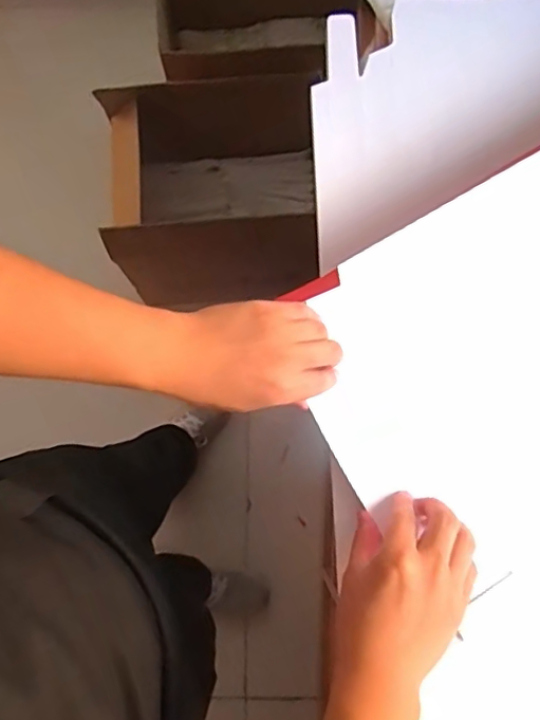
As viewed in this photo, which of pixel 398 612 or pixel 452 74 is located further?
pixel 452 74

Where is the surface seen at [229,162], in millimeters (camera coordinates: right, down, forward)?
(-84, -414, 1297)

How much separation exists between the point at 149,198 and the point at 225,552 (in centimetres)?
77.4

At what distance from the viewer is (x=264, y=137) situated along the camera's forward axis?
4.047ft

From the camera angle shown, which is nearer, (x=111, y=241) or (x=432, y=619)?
(x=432, y=619)

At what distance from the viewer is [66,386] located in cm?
114.5

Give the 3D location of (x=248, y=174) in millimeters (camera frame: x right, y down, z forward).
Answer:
(-44, -389, 1298)

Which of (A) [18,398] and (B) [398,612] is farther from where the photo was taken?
(A) [18,398]

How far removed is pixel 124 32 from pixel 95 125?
0.229 m

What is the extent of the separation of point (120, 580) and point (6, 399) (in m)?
0.747

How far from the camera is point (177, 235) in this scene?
40.21 inches

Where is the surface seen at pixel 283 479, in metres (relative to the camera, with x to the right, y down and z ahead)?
(0.030, 0.262, 1.283)

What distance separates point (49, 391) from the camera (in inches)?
44.31

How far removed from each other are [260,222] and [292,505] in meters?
0.602

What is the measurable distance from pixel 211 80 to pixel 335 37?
1.972ft

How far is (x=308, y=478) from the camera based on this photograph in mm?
1281

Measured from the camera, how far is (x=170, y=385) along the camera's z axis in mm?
390

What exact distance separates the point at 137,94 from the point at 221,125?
0.167m

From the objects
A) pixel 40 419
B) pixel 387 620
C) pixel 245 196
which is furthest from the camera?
pixel 245 196

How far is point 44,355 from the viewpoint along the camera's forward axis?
13.31 inches

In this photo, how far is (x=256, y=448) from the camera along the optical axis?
4.246 feet

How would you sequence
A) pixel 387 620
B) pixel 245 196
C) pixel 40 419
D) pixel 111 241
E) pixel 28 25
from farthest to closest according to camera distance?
pixel 28 25, pixel 245 196, pixel 40 419, pixel 111 241, pixel 387 620

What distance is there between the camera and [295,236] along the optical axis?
40.03 inches
